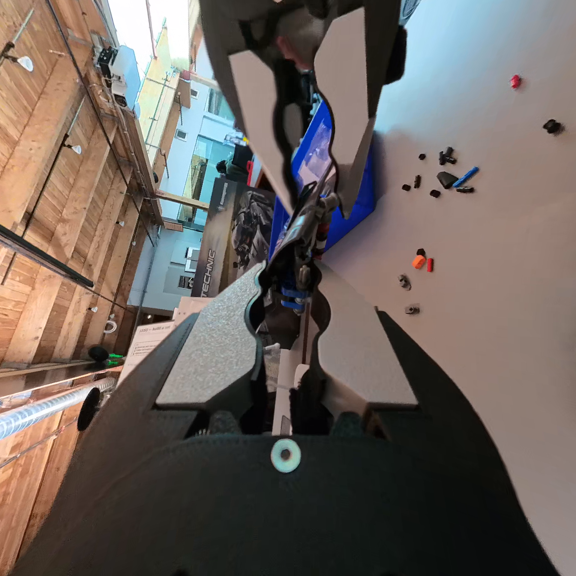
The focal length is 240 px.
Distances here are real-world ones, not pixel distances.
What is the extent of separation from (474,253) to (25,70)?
16.066 ft

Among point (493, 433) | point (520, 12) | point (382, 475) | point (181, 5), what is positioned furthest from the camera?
point (181, 5)

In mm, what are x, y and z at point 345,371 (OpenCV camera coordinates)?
(17, 24, 71)

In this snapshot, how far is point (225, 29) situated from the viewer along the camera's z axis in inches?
4.86

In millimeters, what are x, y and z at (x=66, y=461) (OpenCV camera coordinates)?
(-4497, 3521, 4912)

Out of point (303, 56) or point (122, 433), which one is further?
point (303, 56)

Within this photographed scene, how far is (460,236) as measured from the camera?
24.6cm

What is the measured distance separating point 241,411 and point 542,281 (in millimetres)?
232

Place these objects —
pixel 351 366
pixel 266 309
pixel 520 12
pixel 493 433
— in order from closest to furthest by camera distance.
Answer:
pixel 351 366 → pixel 493 433 → pixel 520 12 → pixel 266 309

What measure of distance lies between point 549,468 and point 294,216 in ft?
0.76

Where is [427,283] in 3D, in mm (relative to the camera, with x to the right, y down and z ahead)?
(157, -6, 272)

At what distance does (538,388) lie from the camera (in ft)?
0.56

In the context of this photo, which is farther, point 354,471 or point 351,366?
point 351,366

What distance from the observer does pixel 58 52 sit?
316.1 centimetres

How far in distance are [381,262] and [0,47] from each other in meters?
4.50

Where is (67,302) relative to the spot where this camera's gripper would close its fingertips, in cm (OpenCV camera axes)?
(-420.8, 29.8, 445.1)

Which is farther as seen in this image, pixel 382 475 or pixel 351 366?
pixel 351 366

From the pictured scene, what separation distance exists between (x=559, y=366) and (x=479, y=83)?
11.33 inches

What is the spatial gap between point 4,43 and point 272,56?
4527mm

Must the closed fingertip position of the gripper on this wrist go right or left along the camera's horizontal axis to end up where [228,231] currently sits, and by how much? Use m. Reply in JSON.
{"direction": "left", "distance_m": 0.149}

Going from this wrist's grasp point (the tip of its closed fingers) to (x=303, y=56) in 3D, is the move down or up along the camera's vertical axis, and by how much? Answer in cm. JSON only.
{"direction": "up", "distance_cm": 12.1}

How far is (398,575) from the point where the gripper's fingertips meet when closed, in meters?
0.13

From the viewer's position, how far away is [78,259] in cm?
470.8

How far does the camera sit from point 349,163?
142mm

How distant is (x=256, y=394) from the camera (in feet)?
0.24

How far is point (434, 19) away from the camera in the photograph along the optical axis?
1.125ft

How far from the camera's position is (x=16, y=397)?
309.3 cm
